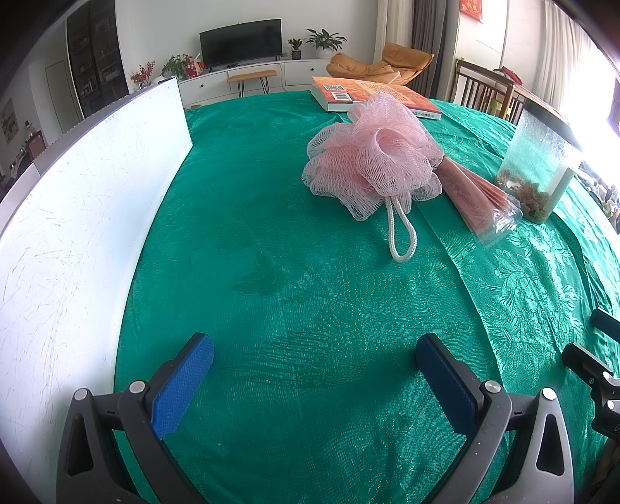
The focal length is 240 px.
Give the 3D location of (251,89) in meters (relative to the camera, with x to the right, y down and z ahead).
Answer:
(-0.653, -1.883, 1.966)

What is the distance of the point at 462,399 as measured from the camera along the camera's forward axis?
62 mm

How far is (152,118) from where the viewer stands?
147 millimetres

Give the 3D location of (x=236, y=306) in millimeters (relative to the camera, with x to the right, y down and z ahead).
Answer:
(-41, 21, 125)

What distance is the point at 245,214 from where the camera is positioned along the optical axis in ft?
0.550

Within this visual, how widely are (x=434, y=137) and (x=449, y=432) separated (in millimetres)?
332

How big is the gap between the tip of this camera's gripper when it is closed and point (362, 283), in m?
0.039

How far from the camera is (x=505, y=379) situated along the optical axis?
9.2cm

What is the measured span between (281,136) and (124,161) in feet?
0.591

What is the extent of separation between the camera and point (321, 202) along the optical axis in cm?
17.4

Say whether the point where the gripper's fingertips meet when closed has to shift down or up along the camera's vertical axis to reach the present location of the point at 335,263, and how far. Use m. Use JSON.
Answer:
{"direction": "up", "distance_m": 0.037}

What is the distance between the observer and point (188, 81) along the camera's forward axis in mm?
1738

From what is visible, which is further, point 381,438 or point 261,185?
point 261,185

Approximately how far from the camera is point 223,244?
0.151 metres

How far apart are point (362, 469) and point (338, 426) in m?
0.025

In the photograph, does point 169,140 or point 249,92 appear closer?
point 169,140

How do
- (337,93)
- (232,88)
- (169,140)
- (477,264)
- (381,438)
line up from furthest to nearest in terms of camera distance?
1. (232,88)
2. (337,93)
3. (169,140)
4. (477,264)
5. (381,438)

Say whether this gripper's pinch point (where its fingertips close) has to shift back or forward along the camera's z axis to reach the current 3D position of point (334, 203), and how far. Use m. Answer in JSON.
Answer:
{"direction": "forward", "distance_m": 0.043}

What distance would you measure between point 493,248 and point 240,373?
194 millimetres

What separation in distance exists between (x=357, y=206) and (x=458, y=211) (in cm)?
9.5

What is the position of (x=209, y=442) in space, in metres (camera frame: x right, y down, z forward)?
(-0.048, 0.081, 0.082)

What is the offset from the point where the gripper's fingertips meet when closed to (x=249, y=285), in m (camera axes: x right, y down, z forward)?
(-0.036, -0.025, 0.002)

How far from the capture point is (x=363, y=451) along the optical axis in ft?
0.267

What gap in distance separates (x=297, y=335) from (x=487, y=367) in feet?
0.357

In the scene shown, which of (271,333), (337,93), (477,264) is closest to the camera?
(271,333)

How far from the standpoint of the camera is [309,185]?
0.161m

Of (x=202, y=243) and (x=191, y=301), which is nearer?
(x=191, y=301)
